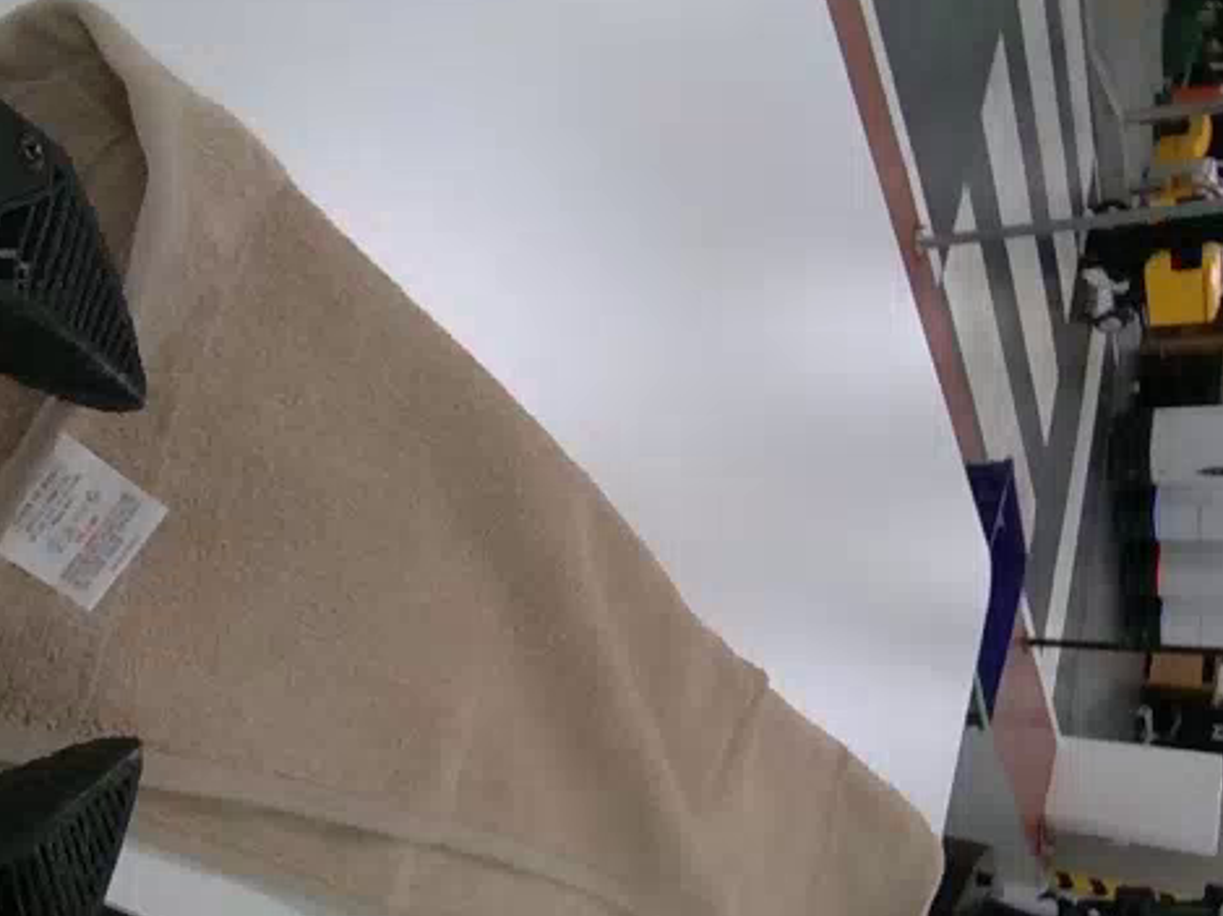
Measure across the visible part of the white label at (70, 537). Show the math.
True size ≈ 3.1 cm
Edges: (42, 581), (115, 470)
Apparent size = √((115 − 42)² + (581 − 470)²) = 133 px
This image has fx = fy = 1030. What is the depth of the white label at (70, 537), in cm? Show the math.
Distance = focal length × true size ÷ apparent size = 1030 × 3.1 ÷ 133 = 24.0 cm
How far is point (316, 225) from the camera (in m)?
0.28
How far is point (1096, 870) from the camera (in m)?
6.39
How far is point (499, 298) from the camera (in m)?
0.37
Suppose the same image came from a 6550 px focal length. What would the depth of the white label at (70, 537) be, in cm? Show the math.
Distance = focal length × true size ÷ apparent size = 6550 × 3.1 ÷ 133 = 152.7 cm
